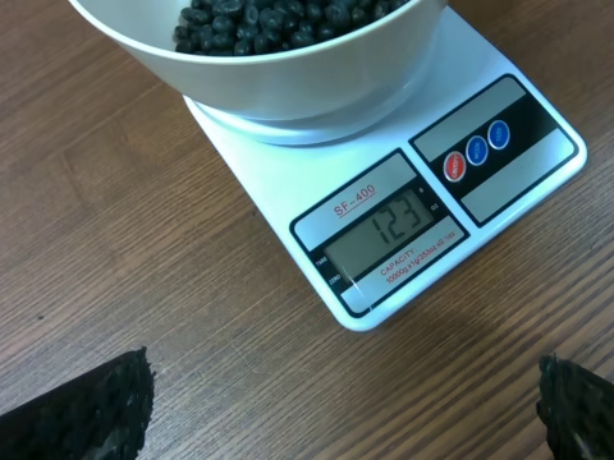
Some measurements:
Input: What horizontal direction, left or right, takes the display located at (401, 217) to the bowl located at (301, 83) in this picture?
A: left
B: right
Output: A
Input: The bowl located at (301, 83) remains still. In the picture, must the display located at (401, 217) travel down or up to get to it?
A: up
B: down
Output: A
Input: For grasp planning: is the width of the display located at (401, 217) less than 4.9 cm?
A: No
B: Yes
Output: B
